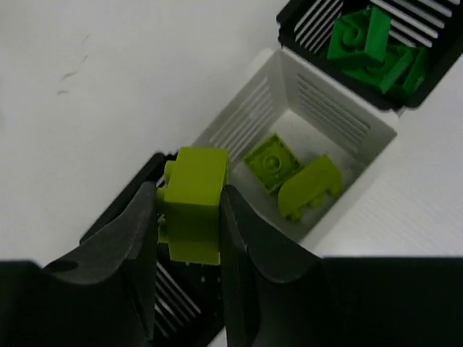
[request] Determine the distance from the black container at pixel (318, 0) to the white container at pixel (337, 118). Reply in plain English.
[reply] From the black container at pixel (318, 0) to the white container at pixel (337, 118) it is 70 millimeters.
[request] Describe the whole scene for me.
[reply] A dark gripper holds a yellow-green block above a pale surface. Below it are a white bin with more yellow-green bricks inside and a black container, and another black container at the upper right holds darker green bricks.
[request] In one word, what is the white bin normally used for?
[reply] Storage
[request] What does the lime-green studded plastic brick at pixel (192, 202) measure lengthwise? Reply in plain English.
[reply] The real-world length of the lime-green studded plastic brick at pixel (192, 202) comes to approximately 43 millimeters.
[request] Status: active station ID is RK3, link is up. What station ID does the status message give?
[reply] Station ID RK3
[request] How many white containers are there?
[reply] There is one white container.
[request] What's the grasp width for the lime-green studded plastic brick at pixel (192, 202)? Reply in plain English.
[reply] In reality, the lime-green studded plastic brick at pixel (192, 202) is 18 millimeters wide.
